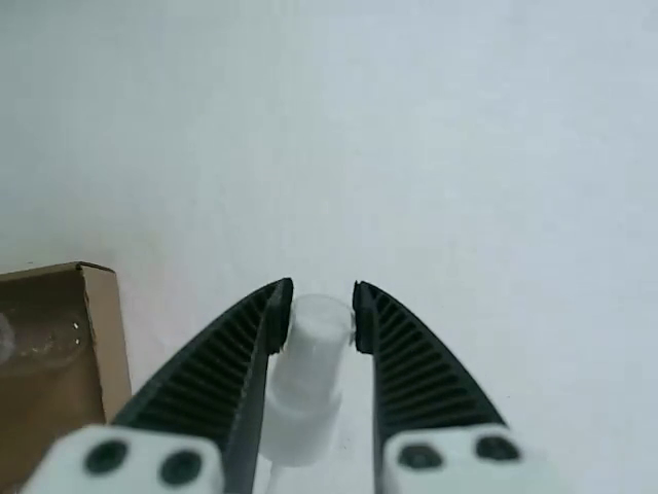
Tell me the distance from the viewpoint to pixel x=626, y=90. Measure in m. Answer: 0.362
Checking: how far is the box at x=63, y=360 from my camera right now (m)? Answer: 0.303
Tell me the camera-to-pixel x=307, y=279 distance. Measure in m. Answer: 0.324
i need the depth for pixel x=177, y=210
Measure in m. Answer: 0.325
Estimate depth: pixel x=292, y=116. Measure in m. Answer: 0.340
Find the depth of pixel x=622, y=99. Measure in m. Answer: 0.361
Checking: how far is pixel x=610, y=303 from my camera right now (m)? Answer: 0.336
